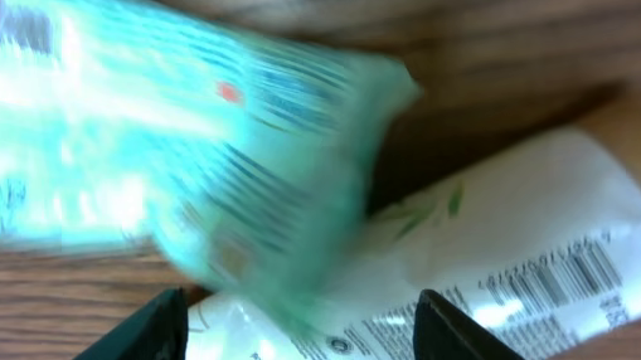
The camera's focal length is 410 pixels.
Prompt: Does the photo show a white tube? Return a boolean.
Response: true

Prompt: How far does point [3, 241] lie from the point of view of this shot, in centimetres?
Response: About 15.8 centimeters from the camera.

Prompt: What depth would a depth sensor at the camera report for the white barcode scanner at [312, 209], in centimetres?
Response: This photo doesn't show any white barcode scanner.

